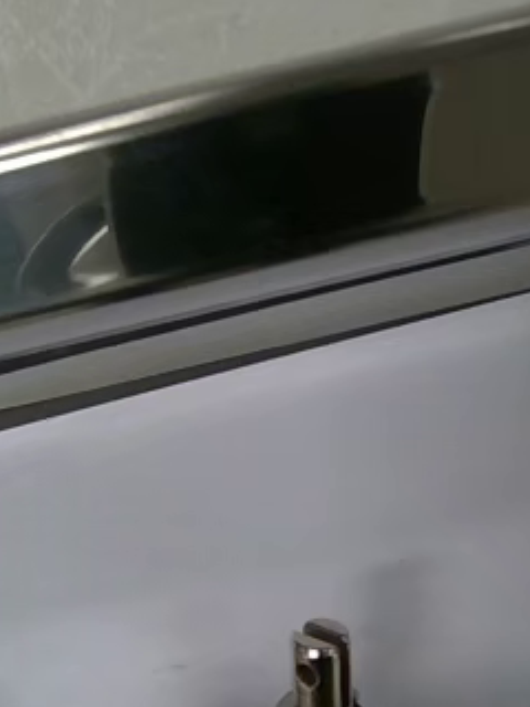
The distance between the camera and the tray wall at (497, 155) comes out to 6.1cm.
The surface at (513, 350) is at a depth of 9.3cm.
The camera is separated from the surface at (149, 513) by 9.7cm.
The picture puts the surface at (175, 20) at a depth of 8.9cm.
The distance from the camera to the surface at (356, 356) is 9.4cm.
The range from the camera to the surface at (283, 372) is 9.4cm.
